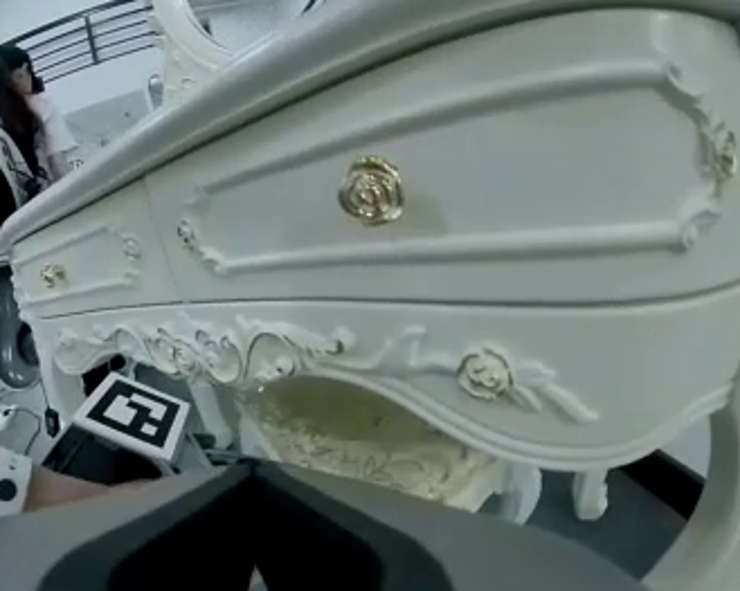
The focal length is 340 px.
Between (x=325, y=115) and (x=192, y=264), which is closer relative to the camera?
(x=325, y=115)

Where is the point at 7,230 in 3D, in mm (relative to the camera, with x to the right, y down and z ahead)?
(-466, -92, 278)

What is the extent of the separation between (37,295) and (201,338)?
1.045ft

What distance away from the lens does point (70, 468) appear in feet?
0.458

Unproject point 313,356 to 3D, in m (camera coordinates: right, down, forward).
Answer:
(-0.035, 0.039, 0.217)

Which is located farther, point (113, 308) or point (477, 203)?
point (113, 308)

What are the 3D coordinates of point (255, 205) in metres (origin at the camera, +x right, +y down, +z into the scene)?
(-0.069, -0.057, 0.198)

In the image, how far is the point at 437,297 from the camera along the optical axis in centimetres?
17.3

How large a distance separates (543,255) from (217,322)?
0.723 feet

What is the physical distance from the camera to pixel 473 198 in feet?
0.492

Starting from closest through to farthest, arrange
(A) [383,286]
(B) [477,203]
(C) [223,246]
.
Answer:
(B) [477,203]
(A) [383,286]
(C) [223,246]

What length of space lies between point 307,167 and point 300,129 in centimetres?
2.1

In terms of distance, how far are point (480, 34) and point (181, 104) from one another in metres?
0.165

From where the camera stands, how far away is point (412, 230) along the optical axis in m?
0.166

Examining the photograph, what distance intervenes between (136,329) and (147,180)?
158 millimetres

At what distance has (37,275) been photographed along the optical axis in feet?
1.002

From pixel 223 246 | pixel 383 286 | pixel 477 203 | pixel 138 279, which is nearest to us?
pixel 477 203

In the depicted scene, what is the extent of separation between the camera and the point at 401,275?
17.6cm

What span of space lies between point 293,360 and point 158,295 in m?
0.149

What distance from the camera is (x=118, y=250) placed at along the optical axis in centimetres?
26.1

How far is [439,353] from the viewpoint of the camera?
18.0cm

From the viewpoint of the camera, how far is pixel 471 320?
0.169 meters

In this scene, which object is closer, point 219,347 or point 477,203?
point 477,203
